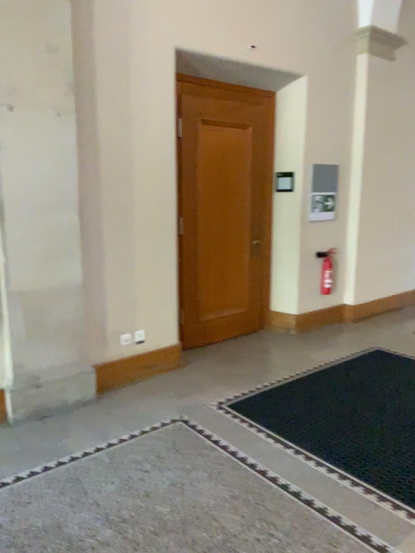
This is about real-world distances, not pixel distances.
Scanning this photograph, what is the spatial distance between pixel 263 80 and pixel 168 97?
126cm

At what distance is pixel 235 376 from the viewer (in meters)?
3.85

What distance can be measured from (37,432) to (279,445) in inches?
60.6

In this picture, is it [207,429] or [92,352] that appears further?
[92,352]

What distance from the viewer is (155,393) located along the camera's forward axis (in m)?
3.51

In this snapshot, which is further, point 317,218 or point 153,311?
point 317,218

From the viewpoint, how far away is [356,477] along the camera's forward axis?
2.48 m

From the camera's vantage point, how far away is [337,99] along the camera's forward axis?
488 centimetres

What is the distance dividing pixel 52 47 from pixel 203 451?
2.68m

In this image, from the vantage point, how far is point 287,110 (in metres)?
4.74

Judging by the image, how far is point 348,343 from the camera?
4648 mm

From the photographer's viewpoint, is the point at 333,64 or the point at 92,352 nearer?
the point at 92,352

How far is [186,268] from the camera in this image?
14.3 ft

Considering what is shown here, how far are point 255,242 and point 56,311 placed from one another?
2.35 m

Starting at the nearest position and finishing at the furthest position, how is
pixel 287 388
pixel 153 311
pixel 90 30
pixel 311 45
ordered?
pixel 90 30 < pixel 287 388 < pixel 153 311 < pixel 311 45

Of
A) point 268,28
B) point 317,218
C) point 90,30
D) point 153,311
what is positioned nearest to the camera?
point 90,30

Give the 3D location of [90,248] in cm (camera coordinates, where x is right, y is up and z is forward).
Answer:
(-85, 16, 341)

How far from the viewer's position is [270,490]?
2.40m

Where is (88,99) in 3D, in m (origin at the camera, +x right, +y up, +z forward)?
(-0.83, 1.20, 3.23)

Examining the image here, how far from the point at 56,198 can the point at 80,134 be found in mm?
509

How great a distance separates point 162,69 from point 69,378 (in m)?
2.42

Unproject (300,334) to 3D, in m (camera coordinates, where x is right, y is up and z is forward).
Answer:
(1.00, -0.69, 4.93)

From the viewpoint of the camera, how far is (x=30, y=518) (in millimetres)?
2199
